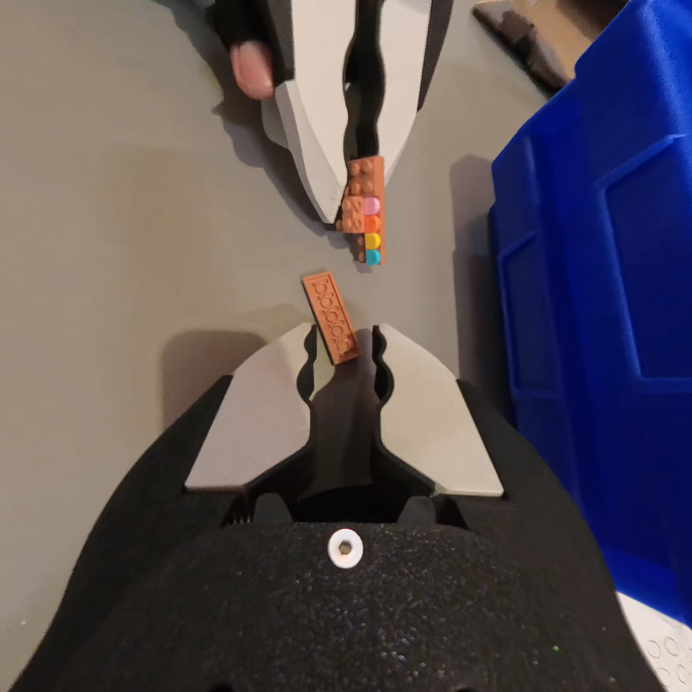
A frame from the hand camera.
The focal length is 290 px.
* **depth to the surface at [632, 345] (inches):** 4
* **the surface at [568, 280] distance from the surface at [572, 178] (inches):** 2
* **the surface at [568, 280] depth estimate (inches):** 5
* **camera depth of the surface at [237, 387] (inches):** 4
